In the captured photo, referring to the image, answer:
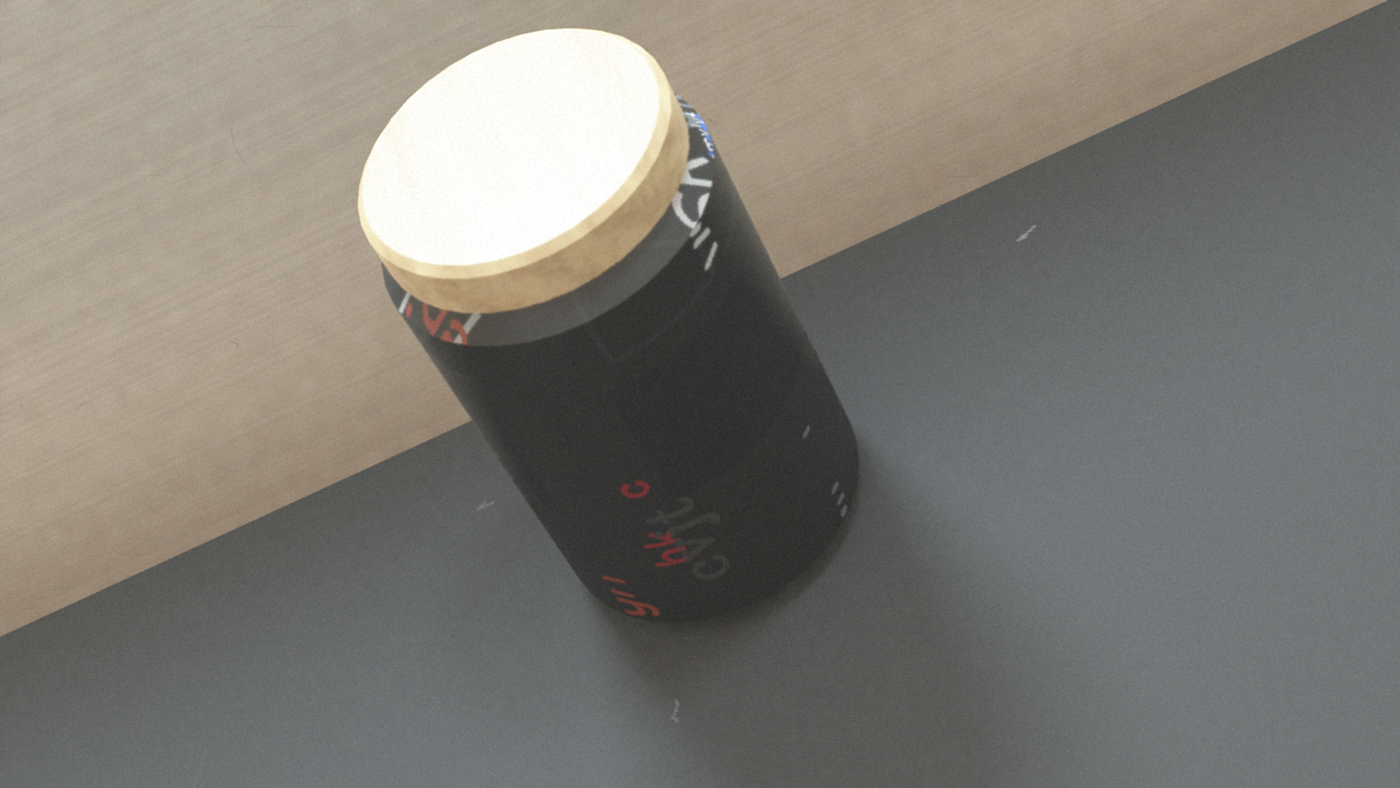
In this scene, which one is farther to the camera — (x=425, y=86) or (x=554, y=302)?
(x=425, y=86)

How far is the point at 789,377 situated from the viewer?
1.768 ft

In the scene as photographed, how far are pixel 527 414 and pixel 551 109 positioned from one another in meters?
0.065

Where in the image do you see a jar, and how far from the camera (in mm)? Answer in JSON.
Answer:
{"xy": [612, 322], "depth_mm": 491}

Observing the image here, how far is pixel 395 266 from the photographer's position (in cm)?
49.4

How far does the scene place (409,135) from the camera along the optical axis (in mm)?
515

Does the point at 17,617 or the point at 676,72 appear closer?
the point at 676,72

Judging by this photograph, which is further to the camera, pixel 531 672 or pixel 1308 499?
pixel 531 672

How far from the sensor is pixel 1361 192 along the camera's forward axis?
0.587 m

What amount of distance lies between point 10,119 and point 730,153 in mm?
212

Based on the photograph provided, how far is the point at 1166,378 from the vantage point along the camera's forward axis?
1.875ft

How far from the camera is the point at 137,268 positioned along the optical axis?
0.702 meters

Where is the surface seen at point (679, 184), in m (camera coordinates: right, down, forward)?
(-0.004, -0.043, 0.495)

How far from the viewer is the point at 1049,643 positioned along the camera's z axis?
53.6 centimetres

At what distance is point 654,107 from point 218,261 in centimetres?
25.4

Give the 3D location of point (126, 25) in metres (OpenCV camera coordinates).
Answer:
(-0.155, -0.100, 0.645)

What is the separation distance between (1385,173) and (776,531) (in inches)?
6.99

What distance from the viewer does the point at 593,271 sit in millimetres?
485
